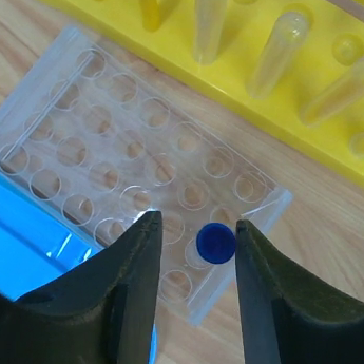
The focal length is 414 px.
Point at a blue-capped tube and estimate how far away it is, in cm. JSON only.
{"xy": [215, 243], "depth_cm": 14.0}
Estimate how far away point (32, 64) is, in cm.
22.5
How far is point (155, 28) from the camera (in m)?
0.213
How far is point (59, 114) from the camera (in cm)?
22.2
